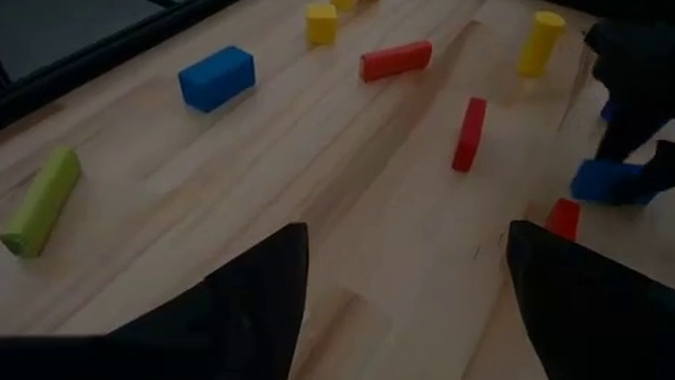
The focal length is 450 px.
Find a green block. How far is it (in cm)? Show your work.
Position in the image: (24, 236)
Opposite edges: (14, 254), (75, 152)
Apparent size = √((75 − 14)² + (254 − 152)²) = 119 px
Real size ≈ 7.8 cm
Depth = focal length × real size / apparent size = 450 × 7.8 / 119 = 29.5 cm
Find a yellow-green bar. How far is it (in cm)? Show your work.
Position in the image: (549, 23)
Opposite edges: (530, 76), (552, 13)
Apparent size = √((552 − 530)² + (76 − 13)²) = 67 px
Real size ≈ 6.4 cm
Depth = focal length × real size / apparent size = 450 × 6.4 / 67 = 43.0 cm
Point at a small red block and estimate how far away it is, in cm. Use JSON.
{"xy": [474, 116], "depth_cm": 36.8}
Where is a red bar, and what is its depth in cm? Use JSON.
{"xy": [390, 62], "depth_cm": 44.0}
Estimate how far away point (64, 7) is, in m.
2.09
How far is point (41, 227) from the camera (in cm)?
28.2
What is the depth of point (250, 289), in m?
0.07
